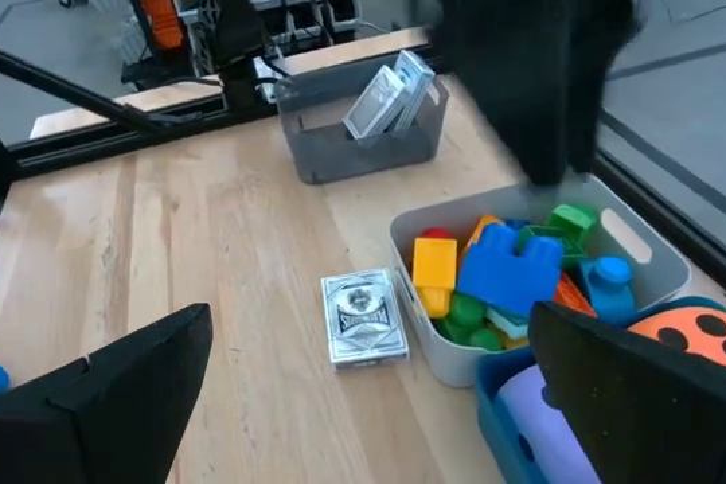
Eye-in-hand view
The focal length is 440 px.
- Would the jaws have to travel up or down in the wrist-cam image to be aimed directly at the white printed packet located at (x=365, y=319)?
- down
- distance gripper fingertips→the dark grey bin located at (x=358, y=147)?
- 430mm
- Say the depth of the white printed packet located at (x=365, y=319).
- 384mm
